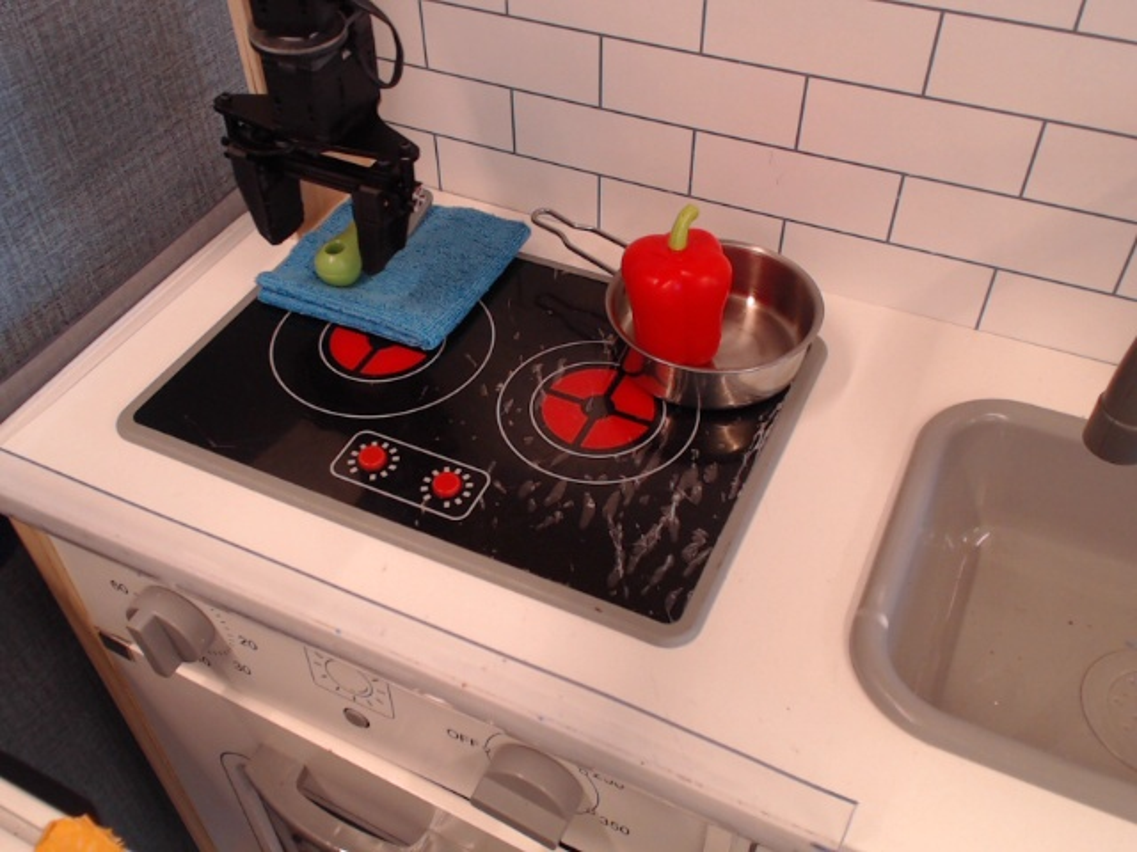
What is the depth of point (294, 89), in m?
0.451
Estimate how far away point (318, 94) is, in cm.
44.8
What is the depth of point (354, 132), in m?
0.472
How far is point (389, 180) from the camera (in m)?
0.472
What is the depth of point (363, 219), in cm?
48.2
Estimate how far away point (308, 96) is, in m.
0.450
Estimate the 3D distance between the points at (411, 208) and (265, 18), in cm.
9.6
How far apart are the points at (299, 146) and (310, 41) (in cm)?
4.9
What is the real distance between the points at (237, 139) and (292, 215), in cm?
4.8
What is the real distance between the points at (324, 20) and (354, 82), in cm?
3.9
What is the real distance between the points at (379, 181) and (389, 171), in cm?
0.7
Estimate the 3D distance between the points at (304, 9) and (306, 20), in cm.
0.4
